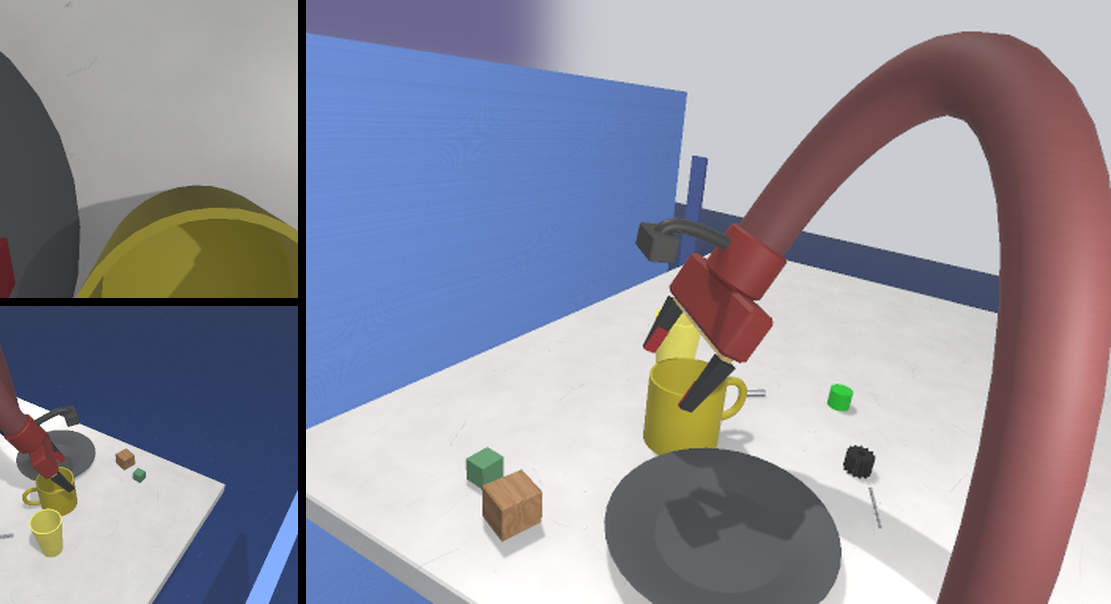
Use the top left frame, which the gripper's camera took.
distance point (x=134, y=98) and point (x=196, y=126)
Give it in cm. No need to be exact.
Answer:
3
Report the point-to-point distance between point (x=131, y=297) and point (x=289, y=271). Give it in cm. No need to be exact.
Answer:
7
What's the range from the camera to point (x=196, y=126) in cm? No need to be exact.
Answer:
22
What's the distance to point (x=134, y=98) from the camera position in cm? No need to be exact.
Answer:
22
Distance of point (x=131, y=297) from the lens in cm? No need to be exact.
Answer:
22
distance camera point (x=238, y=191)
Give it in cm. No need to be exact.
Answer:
22
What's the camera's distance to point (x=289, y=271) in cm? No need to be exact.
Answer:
22
